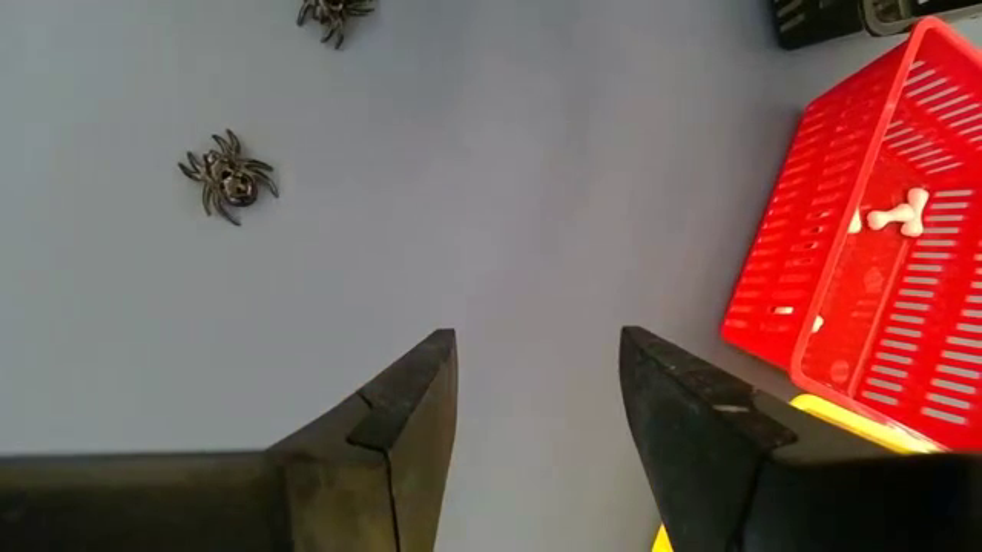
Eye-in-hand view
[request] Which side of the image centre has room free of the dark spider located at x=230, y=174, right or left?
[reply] right
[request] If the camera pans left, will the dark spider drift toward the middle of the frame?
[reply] yes
